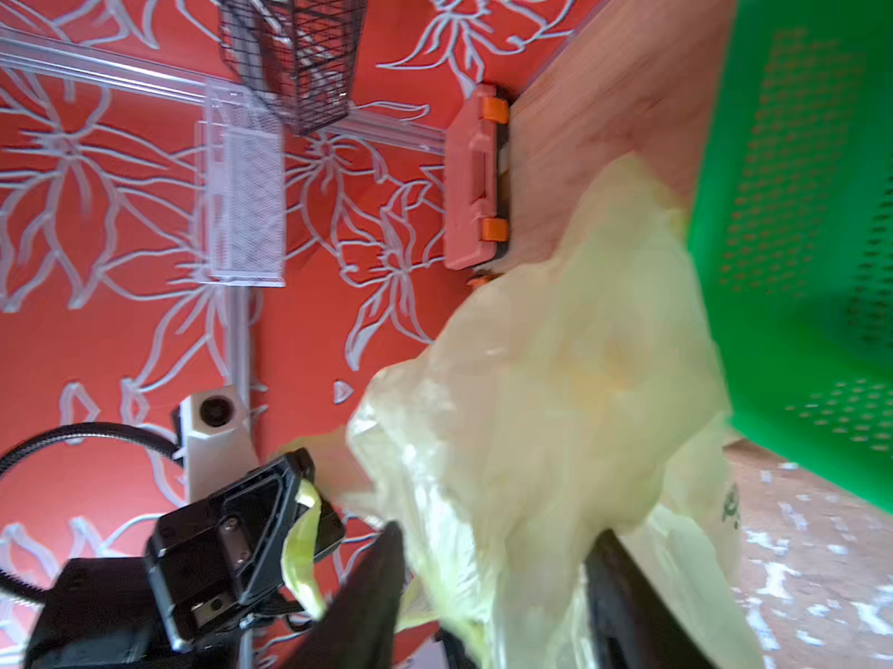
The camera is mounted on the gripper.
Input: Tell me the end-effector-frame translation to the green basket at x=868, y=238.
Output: right by 22.1 centimetres, up by 3.1 centimetres and forward by 16.3 centimetres
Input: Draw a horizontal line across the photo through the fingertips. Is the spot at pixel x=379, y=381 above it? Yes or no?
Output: yes
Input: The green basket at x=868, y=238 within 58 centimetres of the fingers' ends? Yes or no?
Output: yes
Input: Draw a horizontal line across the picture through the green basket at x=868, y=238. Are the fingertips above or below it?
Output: below
